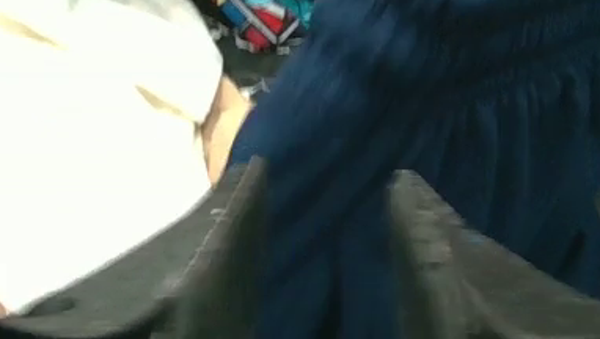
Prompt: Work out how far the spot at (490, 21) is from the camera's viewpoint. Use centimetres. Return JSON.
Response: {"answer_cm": 17.2}

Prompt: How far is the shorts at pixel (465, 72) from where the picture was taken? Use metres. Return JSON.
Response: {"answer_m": 0.174}

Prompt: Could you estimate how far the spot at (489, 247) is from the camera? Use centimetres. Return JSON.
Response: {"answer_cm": 9.7}

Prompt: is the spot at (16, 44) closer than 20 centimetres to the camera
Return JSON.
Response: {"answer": false}

